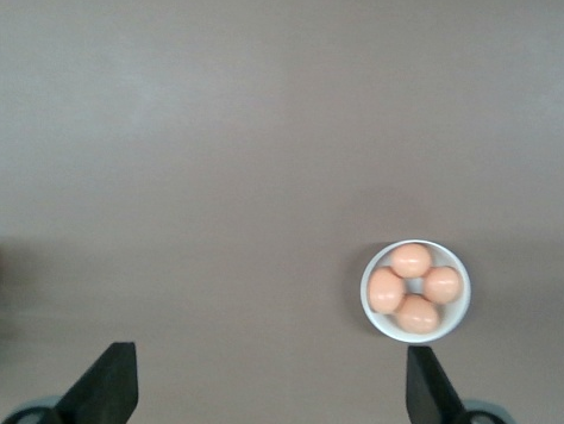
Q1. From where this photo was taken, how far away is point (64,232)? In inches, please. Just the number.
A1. 23.7

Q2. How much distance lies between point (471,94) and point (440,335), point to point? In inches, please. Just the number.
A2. 11.0

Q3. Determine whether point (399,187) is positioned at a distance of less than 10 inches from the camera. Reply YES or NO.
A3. NO

